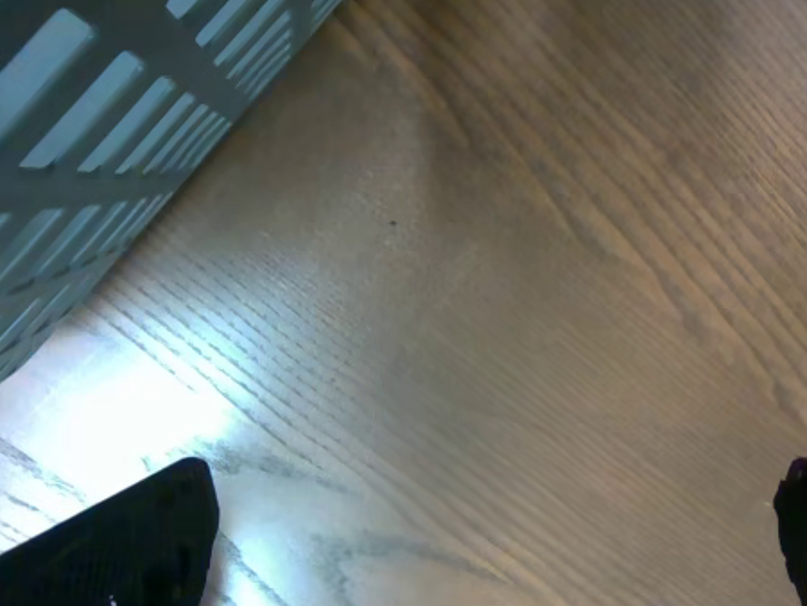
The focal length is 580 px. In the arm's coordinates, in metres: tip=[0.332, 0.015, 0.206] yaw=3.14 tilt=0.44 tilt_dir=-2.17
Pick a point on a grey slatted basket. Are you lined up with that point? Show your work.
Grey slatted basket: at (95, 65)
Spot straight below the gripper: (384, 313)
Error right in the picture ≈ -0.067 m
Error up in the picture ≈ 0.074 m
Picture right, in the arm's axes = (cos(yaw), sin(yaw)) = (cos(3.14), sin(3.14)) = (-1.000, 0.002)
Picture up, in the arm's axes = (-sin(yaw), cos(yaw)) = (-0.002, -1.000)
Move = error right × picture right + error up × picture up = -0.067 × (-1.000, 0.002) + 0.074 × (-0.002, -1.000) = (0.067, -0.074) m
New position = tip + move = (0.332, 0.015) + (0.067, -0.074) = (0.399, -0.059) m
Length of the move = √(0.067² + (-0.074)²) = 0.100 m
Lined up (within 0.02 m)? 0.100 ≥ 0.02, so no
